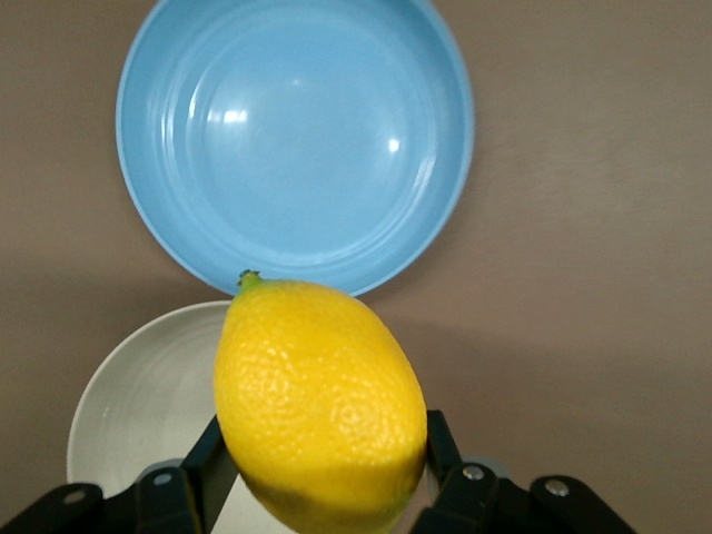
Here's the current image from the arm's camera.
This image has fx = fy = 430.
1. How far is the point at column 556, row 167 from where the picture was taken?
260 millimetres
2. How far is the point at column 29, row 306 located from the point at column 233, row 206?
150 millimetres
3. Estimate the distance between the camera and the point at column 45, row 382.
278 millimetres
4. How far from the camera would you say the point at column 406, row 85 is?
247 millimetres
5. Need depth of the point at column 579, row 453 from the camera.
275 millimetres
